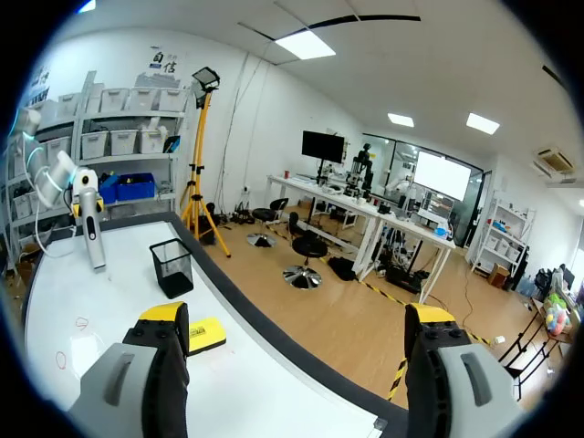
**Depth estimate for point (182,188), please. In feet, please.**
7.1 ft

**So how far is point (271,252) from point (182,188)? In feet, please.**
4.7 ft

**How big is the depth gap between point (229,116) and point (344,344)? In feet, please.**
3.9 ft

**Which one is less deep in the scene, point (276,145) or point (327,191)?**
point (327,191)

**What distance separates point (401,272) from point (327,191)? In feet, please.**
4.6 ft

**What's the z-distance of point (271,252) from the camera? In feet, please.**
7.1 ft

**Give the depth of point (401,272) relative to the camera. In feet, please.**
6.9 ft

